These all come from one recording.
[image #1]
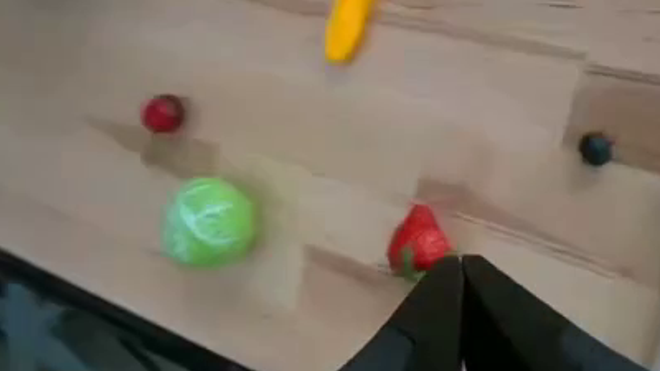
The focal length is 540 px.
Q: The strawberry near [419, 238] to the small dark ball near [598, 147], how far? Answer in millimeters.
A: 89
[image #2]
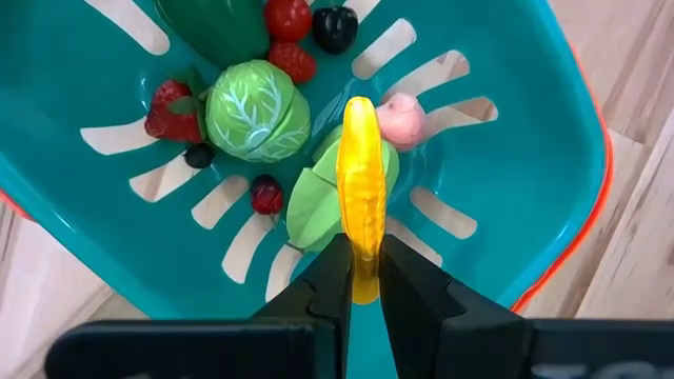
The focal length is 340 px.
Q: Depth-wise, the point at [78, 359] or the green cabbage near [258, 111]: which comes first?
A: point at [78, 359]
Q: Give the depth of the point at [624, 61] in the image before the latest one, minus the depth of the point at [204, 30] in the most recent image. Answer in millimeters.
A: 58
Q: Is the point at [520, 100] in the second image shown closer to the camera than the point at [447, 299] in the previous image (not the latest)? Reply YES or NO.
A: NO
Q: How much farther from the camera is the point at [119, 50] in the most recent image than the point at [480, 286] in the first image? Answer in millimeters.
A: 78
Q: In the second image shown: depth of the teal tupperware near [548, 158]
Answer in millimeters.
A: 146
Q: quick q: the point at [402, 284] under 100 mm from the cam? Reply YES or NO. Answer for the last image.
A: YES
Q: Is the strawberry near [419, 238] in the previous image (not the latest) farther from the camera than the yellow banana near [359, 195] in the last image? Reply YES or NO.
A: YES
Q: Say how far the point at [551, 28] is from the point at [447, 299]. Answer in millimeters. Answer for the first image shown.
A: 187
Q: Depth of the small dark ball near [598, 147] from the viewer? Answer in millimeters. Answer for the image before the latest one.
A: 215
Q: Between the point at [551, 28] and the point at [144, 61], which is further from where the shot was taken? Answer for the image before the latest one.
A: point at [144, 61]
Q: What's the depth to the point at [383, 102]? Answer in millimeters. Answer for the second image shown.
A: 203
